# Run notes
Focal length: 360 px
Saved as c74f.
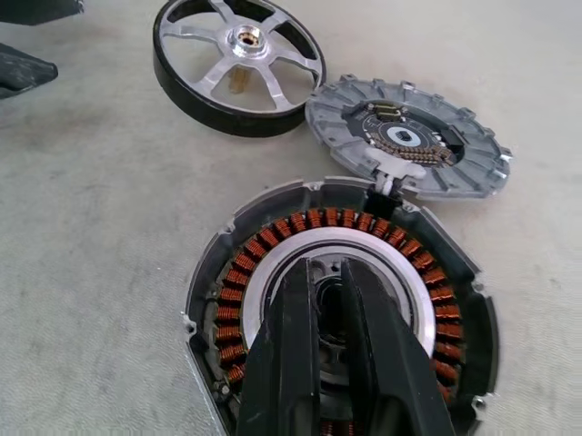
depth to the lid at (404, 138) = 0.158m
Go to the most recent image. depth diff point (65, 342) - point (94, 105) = -0.059m
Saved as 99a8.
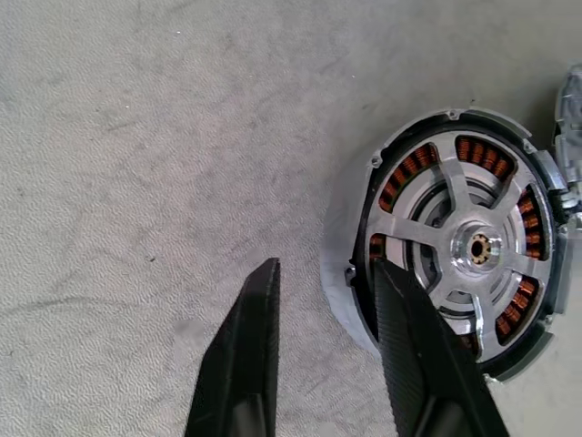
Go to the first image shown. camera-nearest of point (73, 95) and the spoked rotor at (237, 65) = The spoked rotor at (237, 65)
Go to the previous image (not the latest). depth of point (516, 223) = 0.156m
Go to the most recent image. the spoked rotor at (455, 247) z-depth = 0.115m
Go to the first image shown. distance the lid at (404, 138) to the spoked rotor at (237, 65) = 0.081m
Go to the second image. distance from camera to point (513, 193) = 0.124m
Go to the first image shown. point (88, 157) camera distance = 0.166m
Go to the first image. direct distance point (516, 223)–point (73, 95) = 0.225m
